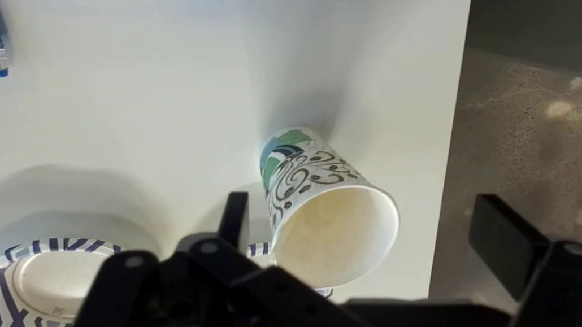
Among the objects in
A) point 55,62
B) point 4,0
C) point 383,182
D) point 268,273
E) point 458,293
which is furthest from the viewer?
point 458,293

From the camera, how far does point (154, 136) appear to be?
1.048 ft

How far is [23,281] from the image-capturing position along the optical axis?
353mm

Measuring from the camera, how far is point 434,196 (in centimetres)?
43.3

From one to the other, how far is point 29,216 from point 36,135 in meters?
0.074

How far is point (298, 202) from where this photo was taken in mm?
253

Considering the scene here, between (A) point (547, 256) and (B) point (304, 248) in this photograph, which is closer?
(A) point (547, 256)

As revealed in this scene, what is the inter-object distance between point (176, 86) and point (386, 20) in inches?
6.62

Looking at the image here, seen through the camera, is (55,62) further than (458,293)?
No

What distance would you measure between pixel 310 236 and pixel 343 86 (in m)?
0.125

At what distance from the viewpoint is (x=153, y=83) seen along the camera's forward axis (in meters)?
0.298

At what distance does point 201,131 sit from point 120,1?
0.353 feet

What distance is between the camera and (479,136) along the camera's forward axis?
1.434m

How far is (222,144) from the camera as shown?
33.9 cm

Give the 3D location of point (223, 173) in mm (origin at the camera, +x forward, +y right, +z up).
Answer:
(354, -58, -8)

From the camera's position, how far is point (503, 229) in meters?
0.139

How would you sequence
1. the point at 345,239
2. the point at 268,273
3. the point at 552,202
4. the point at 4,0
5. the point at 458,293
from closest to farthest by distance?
the point at 268,273 < the point at 4,0 < the point at 345,239 < the point at 552,202 < the point at 458,293

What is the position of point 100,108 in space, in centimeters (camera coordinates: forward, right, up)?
(29.7, -13.8, 4.0)

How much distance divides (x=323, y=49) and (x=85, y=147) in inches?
7.69

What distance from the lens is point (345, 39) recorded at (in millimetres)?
322

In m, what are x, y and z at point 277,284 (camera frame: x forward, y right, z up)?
(0.092, -0.003, -0.027)

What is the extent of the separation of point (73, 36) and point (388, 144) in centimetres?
26.8

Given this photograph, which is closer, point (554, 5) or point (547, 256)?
point (547, 256)
